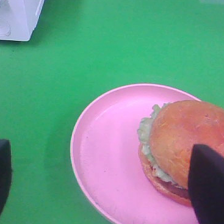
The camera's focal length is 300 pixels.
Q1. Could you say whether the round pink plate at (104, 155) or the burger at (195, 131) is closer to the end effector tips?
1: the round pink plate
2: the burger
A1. 2

